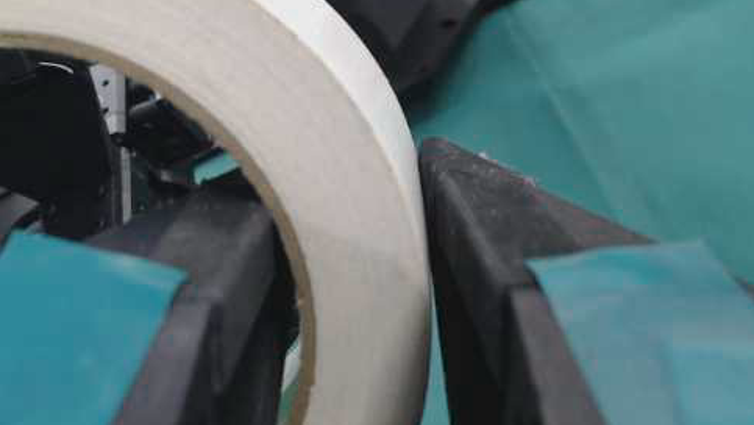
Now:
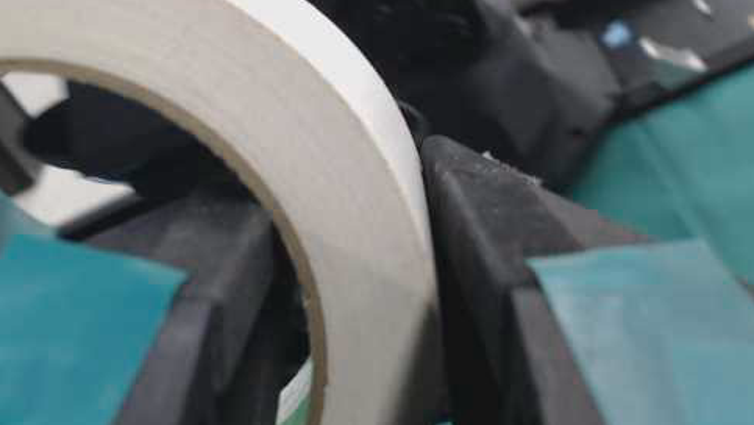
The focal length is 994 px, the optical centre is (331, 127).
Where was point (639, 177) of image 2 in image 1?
[511, 65]
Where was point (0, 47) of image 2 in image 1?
moved
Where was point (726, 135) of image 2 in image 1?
[594, 17]
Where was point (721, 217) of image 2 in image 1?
[591, 101]
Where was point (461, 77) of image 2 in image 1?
out of view
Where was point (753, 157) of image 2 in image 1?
[620, 37]
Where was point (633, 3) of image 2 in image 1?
out of view
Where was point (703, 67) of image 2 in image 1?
out of view
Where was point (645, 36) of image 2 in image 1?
out of view
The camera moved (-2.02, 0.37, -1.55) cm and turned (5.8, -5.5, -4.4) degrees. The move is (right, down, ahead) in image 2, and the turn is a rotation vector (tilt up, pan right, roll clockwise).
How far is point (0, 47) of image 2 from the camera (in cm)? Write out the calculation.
In image 1: it moved, so can't triangulate
Estimated depth ≈ 11.1 cm
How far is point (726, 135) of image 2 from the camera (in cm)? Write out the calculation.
In image 1: (594, 17)
Lens distortion: small
With the camera's turn undone = (594, 17) rotated by (-5.8, 5.5, 4.4) degrees = (701, 141)
Shift in x = 701 - 726 = -25 px
Pixels from centre = 701 - 331 = 370 px
Depth = (focal length × move right - pixels from centre × move ahead) / shift = (994 × (-2.02) - 370 × (-1.55)) / (-25) = (-2007.88 - (-573.5)) / (-25) = -1434.38 / (-25) = 57.4 cm
